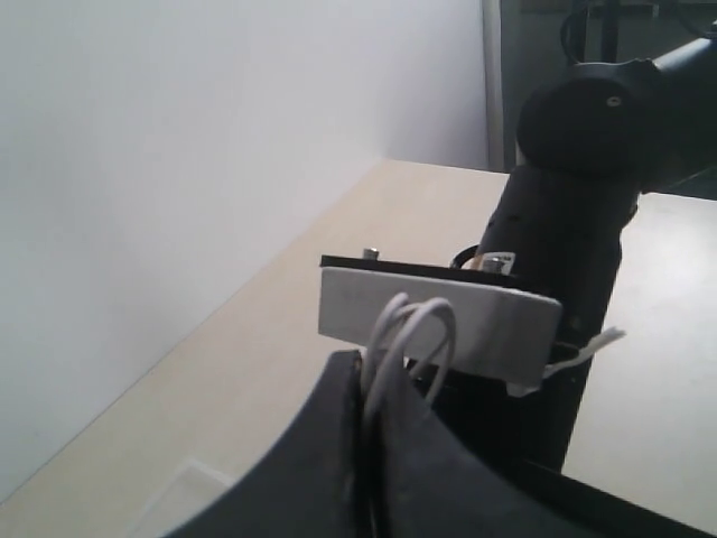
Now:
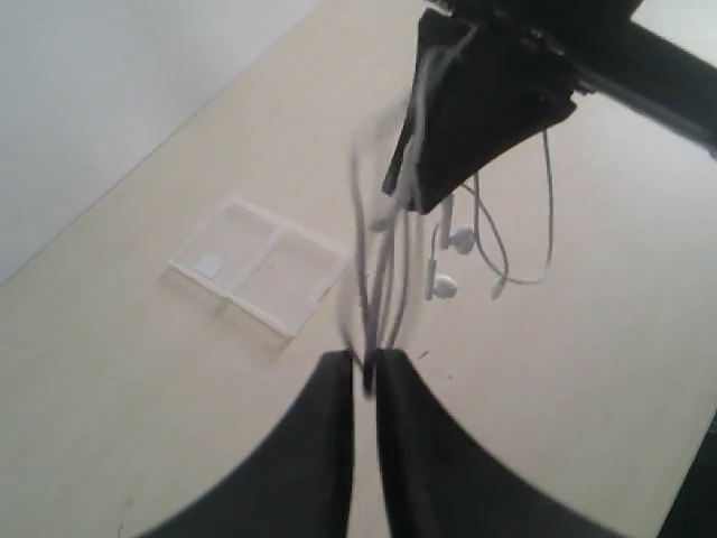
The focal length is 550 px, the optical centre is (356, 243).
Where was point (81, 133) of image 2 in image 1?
[33, 399]
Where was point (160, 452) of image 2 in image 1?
out of view
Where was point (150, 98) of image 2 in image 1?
[111, 355]
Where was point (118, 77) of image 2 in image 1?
[81, 339]
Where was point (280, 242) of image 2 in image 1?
hidden
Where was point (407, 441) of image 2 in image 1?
on the gripper
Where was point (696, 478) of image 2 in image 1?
out of view
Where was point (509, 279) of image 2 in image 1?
out of view
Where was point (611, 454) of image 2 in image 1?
out of view
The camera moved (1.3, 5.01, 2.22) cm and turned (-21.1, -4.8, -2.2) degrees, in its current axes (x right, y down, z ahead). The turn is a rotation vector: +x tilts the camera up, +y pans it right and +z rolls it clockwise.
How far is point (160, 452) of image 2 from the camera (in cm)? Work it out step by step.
In image 1: out of view, so can't triangulate
Estimated depth ≈ 51.0 cm
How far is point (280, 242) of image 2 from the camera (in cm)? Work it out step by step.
In image 1: hidden, so can't triangulate
Estimated depth ≈ 62.2 cm
